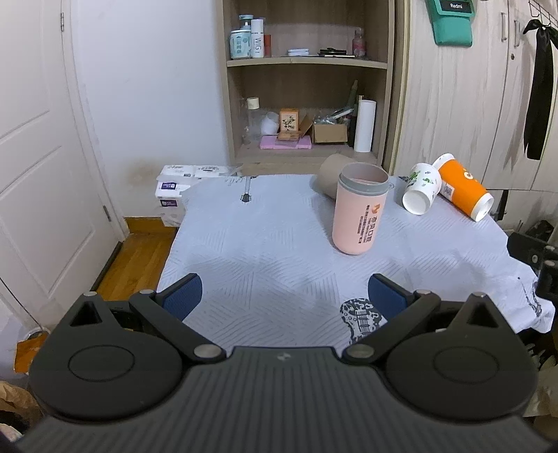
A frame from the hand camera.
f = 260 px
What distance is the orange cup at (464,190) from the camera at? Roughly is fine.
0.40 meters

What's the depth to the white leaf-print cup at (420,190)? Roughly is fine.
0.39 meters

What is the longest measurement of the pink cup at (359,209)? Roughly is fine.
0.12 meters

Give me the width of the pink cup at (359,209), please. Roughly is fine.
0.06 meters

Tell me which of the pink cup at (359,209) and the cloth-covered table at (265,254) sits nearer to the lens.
The pink cup

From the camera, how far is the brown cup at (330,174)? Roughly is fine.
0.42 meters

